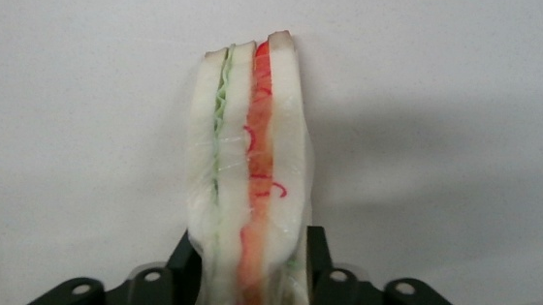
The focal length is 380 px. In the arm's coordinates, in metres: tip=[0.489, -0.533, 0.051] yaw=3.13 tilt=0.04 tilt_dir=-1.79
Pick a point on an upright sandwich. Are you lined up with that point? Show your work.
Upright sandwich: at (249, 178)
Going straight down, the gripper lands at: (257, 244)
Offset right in the image ≈ 0.000 m
Offset up in the image ≈ 0.036 m
Image right, in the arm's axes = (cos(yaw), sin(yaw)) = (cos(3.13), sin(3.13)) = (-1.000, 0.012)
Image up, in the arm's axes = (-sin(yaw), cos(yaw)) = (-0.012, -1.000)
Move = offset right * image right + offset up * image up = 0.000 * (-1.000, 0.012) + 0.036 * (-0.012, -1.000) = (0.000, -0.036) m
Target = tip + move = (0.489, -0.533) + (0.000, -0.036) = (0.489, -0.569) m
Length of the move = sqrt(0.000^2 + (-0.036)^2) = 0.036 m
Lined up (within 0.02 m)? 0.036 >= 0.02, so no
